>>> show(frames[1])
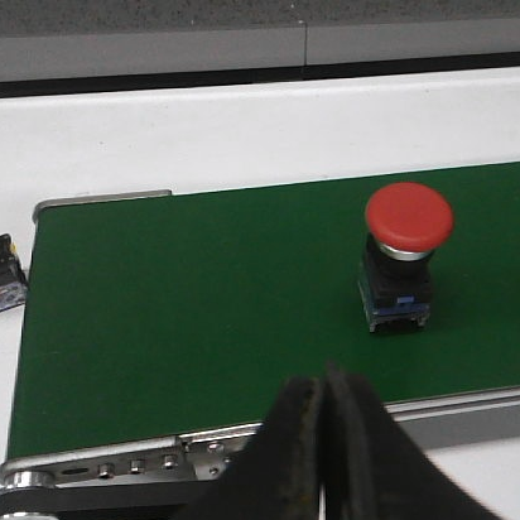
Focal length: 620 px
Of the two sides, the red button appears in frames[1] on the right.
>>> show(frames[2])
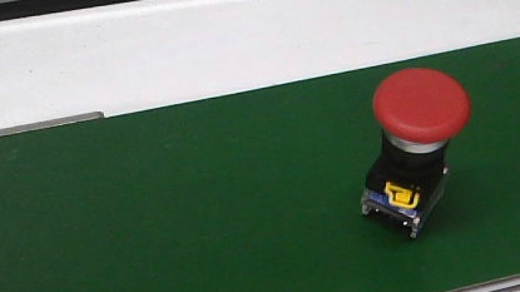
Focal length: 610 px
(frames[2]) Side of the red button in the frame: right.
